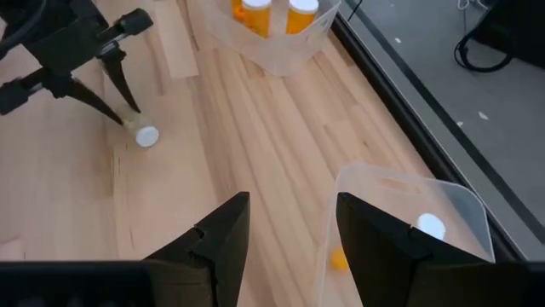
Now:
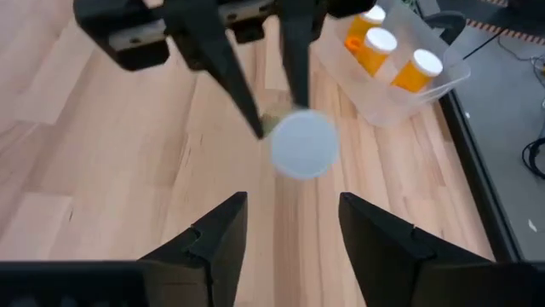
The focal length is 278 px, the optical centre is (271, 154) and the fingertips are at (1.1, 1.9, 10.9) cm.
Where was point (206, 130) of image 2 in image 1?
[128, 137]
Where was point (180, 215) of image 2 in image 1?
[126, 219]
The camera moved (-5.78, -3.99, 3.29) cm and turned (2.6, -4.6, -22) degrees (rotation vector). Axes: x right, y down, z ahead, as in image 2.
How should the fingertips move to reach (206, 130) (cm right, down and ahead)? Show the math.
Same point in image 1: (128, 137)
Lens distortion: small
Without the rotation = (128, 137) rotated by (-2.6, 4.6, 22) degrees = (169, 104)
Parallax in x = 169 − 206 = -37 px
Pixels from centre = 169 − 271 = -102 px
Depth = (focal length × move right − pixels from centre × move ahead) / parallax = (278 × (-5.78) − (-102) × 3.29) / (-37) = (-1606.84 − (-335.58)) / (-37) = -1271.26 / (-37) = 34.4 cm
Right of the camera = (x − centre x) × depth / focal length = (206 − 271) × 34.4 / 278 = -8.0 cm
Down from the camera = (y − centre y) × depth / focal length = (130 − 154) × 34.4 / 278 = -3.0 cm
Offset = (right, down, depth) − fingertips = (-8.0, -3.0, 34.4) − (1.1, 1.9, 10.9) = (-9.1, -4.9, 23.5) cm
Is that point where the fingertips would close? no
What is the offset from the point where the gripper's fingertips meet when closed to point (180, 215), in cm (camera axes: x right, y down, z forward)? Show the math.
Same point in image 1: (126, 219)
Lens distortion: small
Without the rotation = (126, 219) rotated by (-2.6, 4.6, 22) degrees = (137, 176)
Parallax in x = 137 − 180 = -43 px
Pixels from centre = 137 − 271 = -134 px
Depth = (focal length × move right − pixels from centre × move ahead) / parallax = (278 × (-5.78) − (-134) × 3.29) / (-43) = (-1606.84 − (-440.86)) / (-43) = -1165.98 / (-43) = 27.1 cm
Right of the camera = (x − centre x) × depth / focal length = (180 − 271) × 27.1 / 278 = -8.9 cm
Down from the camera = (y − centre y) × depth / focal length = (215 − 154) × 27.1 / 278 = 5.9 cm
Offset = (right, down, depth) − fingertips = (-8.9, 5.9, 27.1) − (1.1, 1.9, 10.9) = (-10.0, 4.0, 16.2) cm
Is that point where the fingertips would close? no
